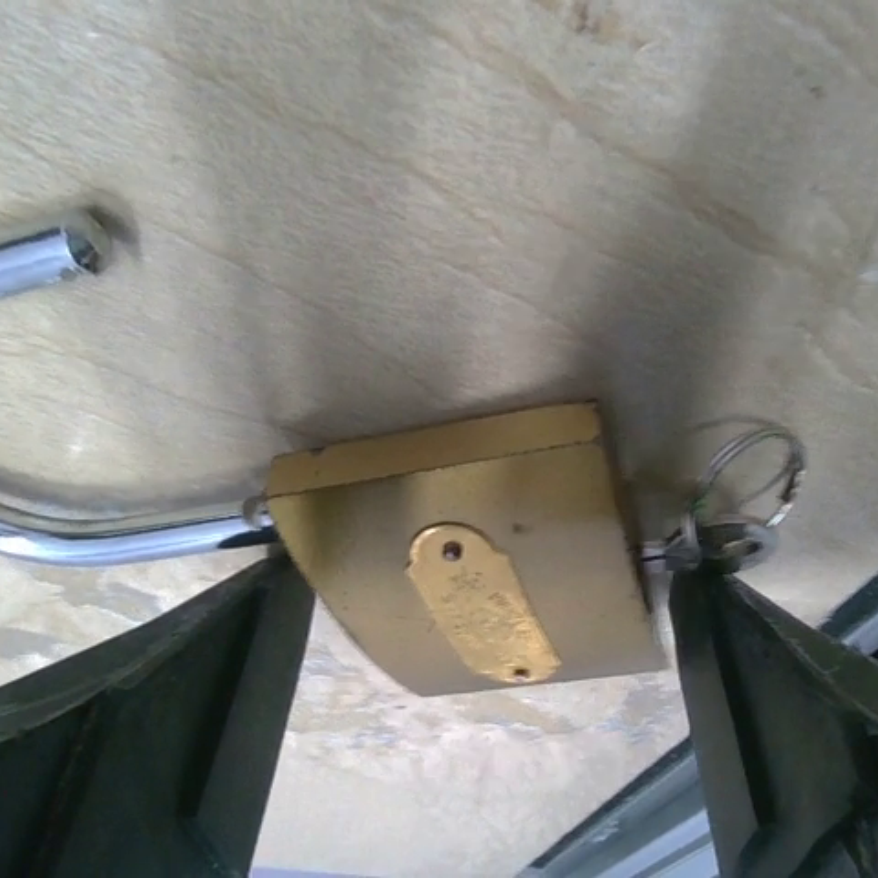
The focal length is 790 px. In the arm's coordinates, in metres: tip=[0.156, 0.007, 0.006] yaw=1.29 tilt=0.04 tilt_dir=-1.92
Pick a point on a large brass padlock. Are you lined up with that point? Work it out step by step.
Large brass padlock: pixel (476, 531)
Where the gripper would land: (490, 572)
Gap right in the image: about 0.000 m
Gap up in the image: about 0.032 m
Image right, in the arm's axes = (cos(yaw), sin(yaw)) = (cos(1.29), sin(1.29)) = (0.277, 0.961)
Image up, in the arm's axes = (-sin(yaw), cos(yaw)) = (-0.961, 0.277)
Move = gap right * image right + gap up * image up = 0.000 * (0.277, 0.961) + 0.032 * (-0.961, 0.277) = (-0.031, 0.009) m
Goal = tip + move = (0.156, 0.007) + (-0.031, 0.009) = (0.125, 0.016) m
Length of the move = sqrt((-0.031)^2 + 0.009^2) = 0.032 m
Lined up (within 0.02 m)? 0.032 >= 0.02, so no
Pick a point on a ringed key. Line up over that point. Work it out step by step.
Ringed key: pixel (723, 540)
Where the gripper would land: (490, 572)
Gap right in the image: about 0.041 m
Gap up in the image: about 0.012 m
Image right, in the arm's axes = (cos(yaw), sin(yaw)) = (cos(1.29), sin(1.29)) = (0.277, 0.961)
Image up, in the arm's axes = (-sin(yaw), cos(yaw)) = (-0.961, 0.277)
Move = gap right * image right + gap up * image up = 0.041 * (0.277, 0.961) + 0.012 * (-0.961, 0.277) = (0.000, 0.043) m
Goal = tip + move = (0.156, 0.007) + (0.000, 0.043) = (0.156, 0.050) m
Length of the move = sqrt(0.000^2 + 0.043^2) = 0.043 m
Lined up before moving (within 0.02 m)? 0.043 >= 0.02, so no
